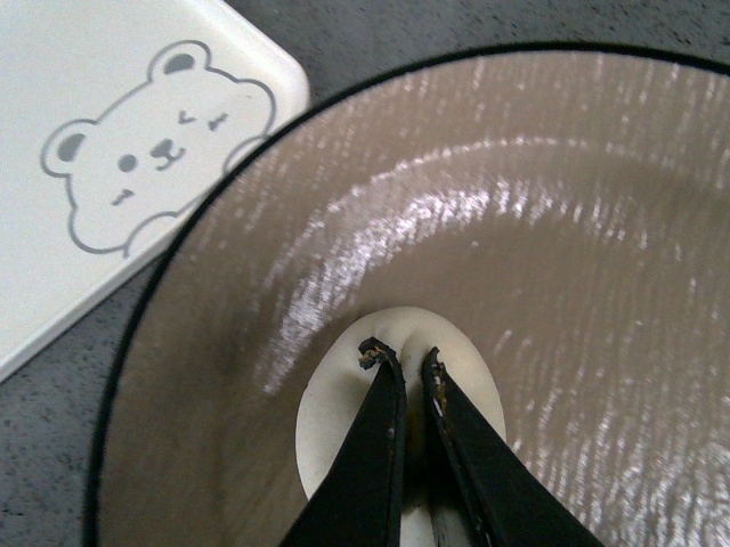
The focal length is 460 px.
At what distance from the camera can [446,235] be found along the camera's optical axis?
14.6 cm

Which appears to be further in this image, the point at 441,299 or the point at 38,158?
the point at 38,158

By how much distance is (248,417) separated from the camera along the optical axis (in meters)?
0.133

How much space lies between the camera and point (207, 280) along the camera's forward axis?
0.135 metres

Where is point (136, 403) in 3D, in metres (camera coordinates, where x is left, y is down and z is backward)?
(0.061, 0.033, -0.121)

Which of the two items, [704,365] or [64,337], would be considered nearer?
[704,365]

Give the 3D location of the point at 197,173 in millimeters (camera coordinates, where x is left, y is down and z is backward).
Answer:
(77, -49, -210)

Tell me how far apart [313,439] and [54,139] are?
23.3 centimetres

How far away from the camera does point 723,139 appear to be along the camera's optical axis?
0.398 feet

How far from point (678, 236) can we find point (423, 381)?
93 millimetres

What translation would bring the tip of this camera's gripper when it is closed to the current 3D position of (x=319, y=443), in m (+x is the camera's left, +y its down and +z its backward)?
(0.019, 0.015, 0.001)

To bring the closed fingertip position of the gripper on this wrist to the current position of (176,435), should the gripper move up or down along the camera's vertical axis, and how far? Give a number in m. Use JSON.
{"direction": "down", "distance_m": 0.021}

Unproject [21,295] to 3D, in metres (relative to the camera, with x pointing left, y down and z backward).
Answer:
(0.152, 0.007, -0.199)

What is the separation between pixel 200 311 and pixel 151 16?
8.96 inches

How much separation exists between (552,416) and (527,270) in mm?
43

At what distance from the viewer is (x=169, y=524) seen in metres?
0.114

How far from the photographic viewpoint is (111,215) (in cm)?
20.9

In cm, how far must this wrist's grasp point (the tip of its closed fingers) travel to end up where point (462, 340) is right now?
1.7

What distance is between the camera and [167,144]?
0.223 metres

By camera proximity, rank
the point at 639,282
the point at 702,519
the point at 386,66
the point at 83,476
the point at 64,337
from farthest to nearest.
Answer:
the point at 386,66, the point at 64,337, the point at 83,476, the point at 639,282, the point at 702,519

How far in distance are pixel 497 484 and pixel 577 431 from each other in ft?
0.226

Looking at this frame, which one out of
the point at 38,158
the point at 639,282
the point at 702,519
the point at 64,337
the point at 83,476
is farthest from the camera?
the point at 38,158

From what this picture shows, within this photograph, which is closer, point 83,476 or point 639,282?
point 639,282

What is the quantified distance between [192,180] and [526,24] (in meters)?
0.168

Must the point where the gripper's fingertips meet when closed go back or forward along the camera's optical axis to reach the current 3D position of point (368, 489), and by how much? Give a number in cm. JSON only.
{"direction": "back", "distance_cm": 3.9}

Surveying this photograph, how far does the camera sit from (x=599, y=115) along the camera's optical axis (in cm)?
13.2

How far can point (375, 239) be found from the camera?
0.148 m
